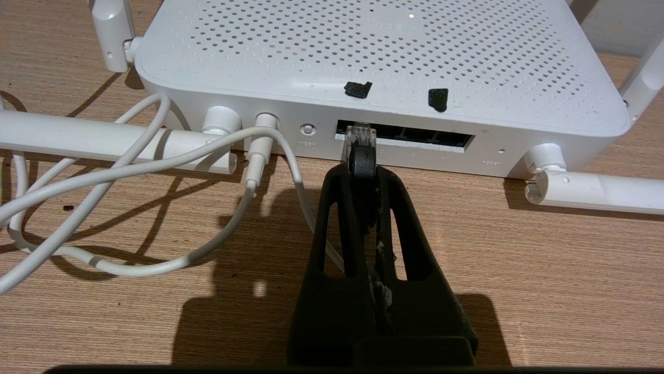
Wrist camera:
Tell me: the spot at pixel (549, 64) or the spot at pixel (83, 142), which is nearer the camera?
the spot at pixel (83, 142)

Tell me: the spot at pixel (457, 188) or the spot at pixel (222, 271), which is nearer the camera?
the spot at pixel (222, 271)

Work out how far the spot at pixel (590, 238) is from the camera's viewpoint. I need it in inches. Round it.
6in

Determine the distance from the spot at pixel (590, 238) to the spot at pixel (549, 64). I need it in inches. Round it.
3in

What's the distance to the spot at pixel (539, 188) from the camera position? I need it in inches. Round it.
5in

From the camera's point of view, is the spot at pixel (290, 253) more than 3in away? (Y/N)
Y

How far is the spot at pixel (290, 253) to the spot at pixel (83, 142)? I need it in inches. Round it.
3in

